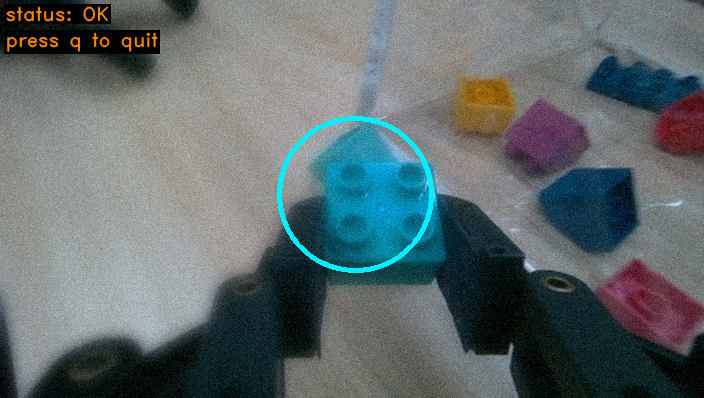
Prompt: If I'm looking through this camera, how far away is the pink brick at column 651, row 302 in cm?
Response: It's 15.3 cm away.

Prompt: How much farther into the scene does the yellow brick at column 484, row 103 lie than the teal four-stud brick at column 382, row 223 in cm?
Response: The gap is 12.6 cm.

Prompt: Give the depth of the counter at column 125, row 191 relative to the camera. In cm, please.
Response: I'd say 20.3 cm.

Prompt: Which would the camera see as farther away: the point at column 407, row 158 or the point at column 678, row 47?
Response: Probably the point at column 678, row 47.

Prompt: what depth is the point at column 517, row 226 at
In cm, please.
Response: The camera is 19.2 cm from the point at column 517, row 226.

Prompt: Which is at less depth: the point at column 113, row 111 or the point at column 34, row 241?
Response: The point at column 34, row 241, I think.

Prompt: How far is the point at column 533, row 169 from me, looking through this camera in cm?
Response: It's roughly 21.7 cm from the lens.

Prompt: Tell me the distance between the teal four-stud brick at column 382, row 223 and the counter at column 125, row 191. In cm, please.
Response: Roughly 17.3 cm in a straight line.

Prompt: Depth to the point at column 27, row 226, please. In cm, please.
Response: Maybe 18.8 cm.

